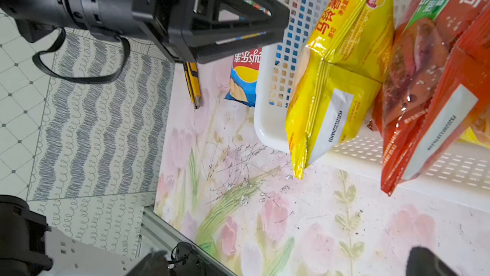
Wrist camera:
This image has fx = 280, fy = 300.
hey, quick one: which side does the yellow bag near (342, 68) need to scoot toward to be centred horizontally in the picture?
Left
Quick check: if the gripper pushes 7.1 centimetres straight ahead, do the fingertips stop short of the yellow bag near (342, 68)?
Yes
